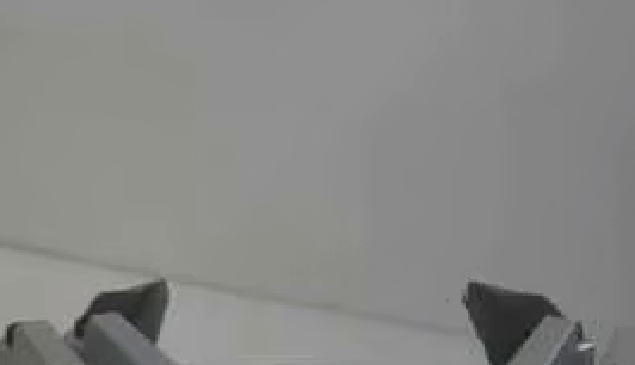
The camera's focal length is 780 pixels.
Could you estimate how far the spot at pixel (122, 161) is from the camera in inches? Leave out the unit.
23.2

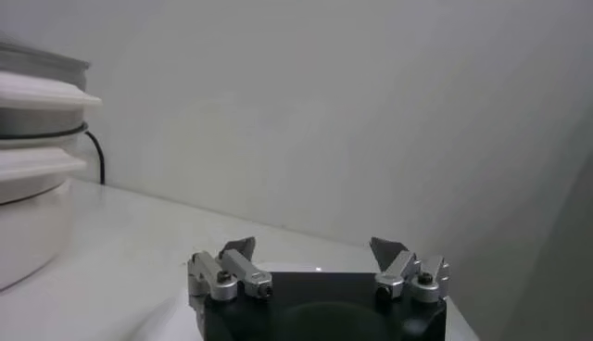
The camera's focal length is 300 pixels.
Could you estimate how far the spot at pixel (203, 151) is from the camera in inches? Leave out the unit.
22.1

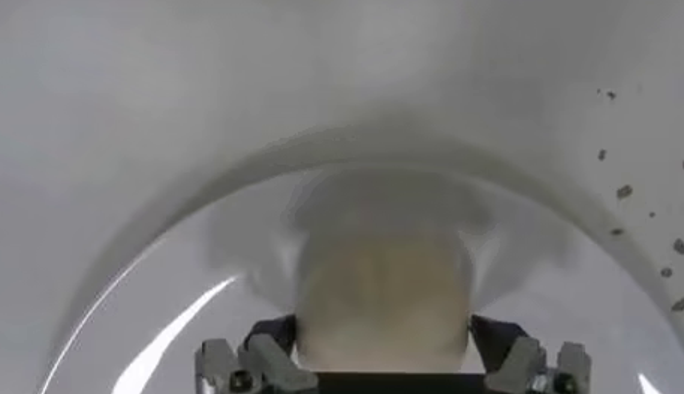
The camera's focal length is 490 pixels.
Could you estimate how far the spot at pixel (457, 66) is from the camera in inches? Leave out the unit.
9.7

